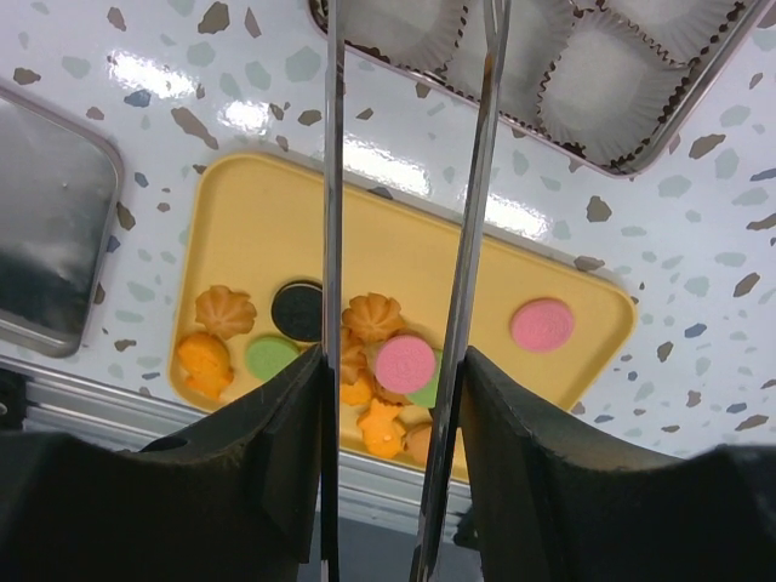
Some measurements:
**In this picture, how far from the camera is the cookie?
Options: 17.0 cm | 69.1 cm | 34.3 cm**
34.3 cm

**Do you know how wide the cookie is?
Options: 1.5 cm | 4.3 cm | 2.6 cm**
4.3 cm

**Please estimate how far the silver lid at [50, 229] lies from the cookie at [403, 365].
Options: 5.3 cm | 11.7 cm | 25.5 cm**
25.5 cm

